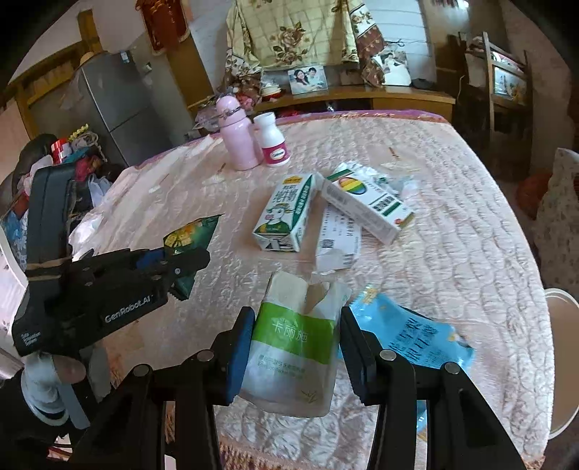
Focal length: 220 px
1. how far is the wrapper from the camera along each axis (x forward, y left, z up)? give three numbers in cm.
(18.1, 9.0, 1.8)
